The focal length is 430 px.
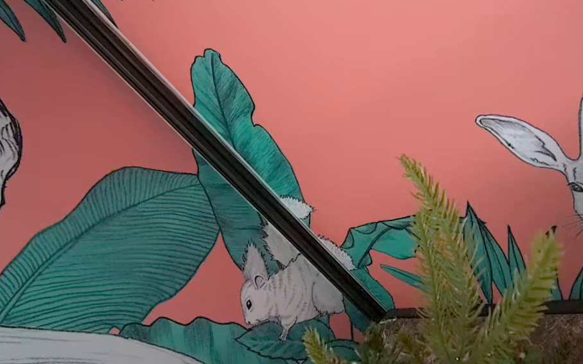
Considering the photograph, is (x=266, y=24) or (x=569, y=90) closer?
(x=569, y=90)

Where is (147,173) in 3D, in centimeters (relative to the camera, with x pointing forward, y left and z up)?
(74.9, 21.5, 0.7)

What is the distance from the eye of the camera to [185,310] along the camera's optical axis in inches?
28.57

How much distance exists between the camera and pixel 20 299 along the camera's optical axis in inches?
25.02

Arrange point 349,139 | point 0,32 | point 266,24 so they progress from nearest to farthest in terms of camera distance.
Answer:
point 266,24 → point 349,139 → point 0,32

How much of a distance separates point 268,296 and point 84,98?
1.328 ft

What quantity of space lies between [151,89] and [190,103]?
58 mm

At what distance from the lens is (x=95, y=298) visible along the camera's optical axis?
674 millimetres

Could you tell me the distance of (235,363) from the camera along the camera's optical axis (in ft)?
2.433

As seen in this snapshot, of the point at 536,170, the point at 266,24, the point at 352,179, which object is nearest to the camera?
the point at 536,170

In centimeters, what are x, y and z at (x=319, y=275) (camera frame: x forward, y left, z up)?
(85.8, -6.2, -17.7)

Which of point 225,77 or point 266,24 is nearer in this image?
point 266,24

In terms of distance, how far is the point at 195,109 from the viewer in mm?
779

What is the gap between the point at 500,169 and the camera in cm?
47.6

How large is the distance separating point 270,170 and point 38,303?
363mm

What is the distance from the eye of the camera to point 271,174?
2.566 ft

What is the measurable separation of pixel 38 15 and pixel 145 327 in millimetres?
446

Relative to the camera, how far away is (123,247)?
0.708 meters

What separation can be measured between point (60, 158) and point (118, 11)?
0.217 metres

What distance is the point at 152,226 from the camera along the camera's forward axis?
73.5 cm

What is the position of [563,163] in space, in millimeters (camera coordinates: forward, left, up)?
(419, -293, 20)

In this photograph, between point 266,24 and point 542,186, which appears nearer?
point 542,186

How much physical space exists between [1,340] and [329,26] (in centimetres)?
54.3
